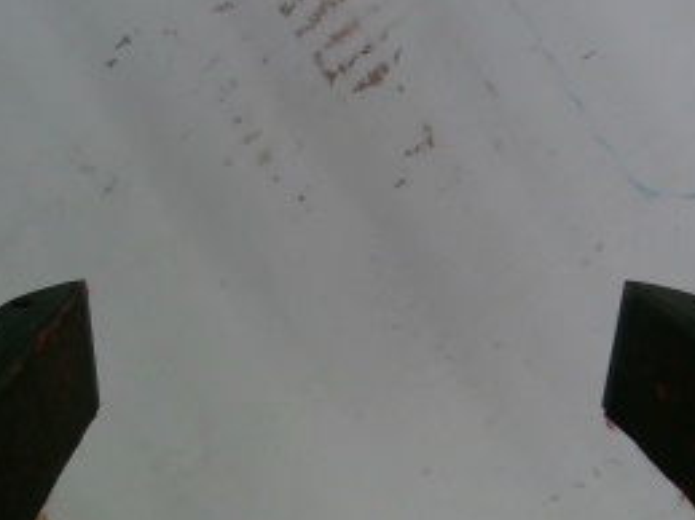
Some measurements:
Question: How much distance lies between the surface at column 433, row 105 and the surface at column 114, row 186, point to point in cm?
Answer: Approx. 14.9 centimeters

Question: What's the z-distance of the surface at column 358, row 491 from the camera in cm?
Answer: Approx. 28.1 centimeters

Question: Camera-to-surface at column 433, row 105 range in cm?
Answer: Approx. 25.9 centimeters

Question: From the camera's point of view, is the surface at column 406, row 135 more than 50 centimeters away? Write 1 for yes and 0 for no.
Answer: 0

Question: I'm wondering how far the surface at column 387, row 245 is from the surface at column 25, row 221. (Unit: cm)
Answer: Approx. 17.2 centimeters

